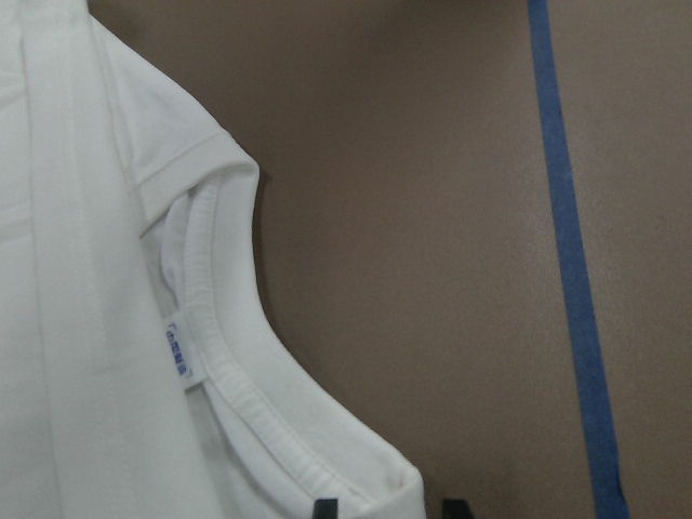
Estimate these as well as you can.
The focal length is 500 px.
**Estimate how far the point at x=110, y=433 lies from the point at x=417, y=362 in the physical scene. I need it in inches. Just the number.**
4.3

**Could you tell me how far apart the point at x=349, y=56 and the point at x=597, y=196 really are (inches)? Just the number.**
5.5

**Give me the depth of the point at x=597, y=196. I need it in inches. Just the number.**
8.2

**Which lies at the greater depth: the point at x=110, y=433 or the point at x=604, y=40?**
point at x=604, y=40

**Measure the straight-line distance from the point at x=609, y=296 to the point at x=604, y=40. I need it in inches. Just the number.**
5.7

**Between the point at x=417, y=362 and the point at x=349, y=56, which is nearer the lens?**
point at x=417, y=362

**Is the point at x=298, y=267 more distant from the camera than 4 in? Return a boolean.**
True

**Where along the depth axis is the point at x=609, y=296, counting from the camera (inches)? Just the number.**
7.4

